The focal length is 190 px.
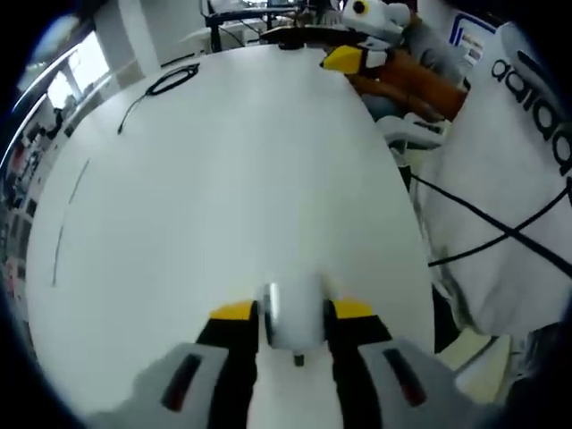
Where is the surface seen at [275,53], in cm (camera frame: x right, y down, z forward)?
(-3.6, -42.7, 36.3)

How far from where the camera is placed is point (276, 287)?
3.78 inches

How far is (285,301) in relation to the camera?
0.090 m

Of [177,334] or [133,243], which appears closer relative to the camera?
[177,334]

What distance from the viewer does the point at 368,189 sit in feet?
0.556

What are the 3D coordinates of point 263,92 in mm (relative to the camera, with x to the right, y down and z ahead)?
(-41, -191, 251)

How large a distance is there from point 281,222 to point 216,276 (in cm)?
7.0

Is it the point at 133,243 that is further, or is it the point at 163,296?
the point at 133,243

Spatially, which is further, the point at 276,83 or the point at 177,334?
the point at 276,83

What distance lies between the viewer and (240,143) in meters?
0.198

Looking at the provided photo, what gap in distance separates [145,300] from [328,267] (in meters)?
0.170

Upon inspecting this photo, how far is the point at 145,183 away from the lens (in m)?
0.179

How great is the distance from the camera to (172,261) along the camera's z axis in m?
0.140

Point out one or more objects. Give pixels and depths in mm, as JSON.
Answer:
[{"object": "white charger adapter", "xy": [293, 315], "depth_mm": 86}, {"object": "white desk", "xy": [223, 179], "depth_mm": 176}]

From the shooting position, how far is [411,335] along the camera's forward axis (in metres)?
0.109

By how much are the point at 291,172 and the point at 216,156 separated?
0.086 m

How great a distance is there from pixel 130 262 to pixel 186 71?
0.503 metres

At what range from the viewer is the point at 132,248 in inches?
5.66
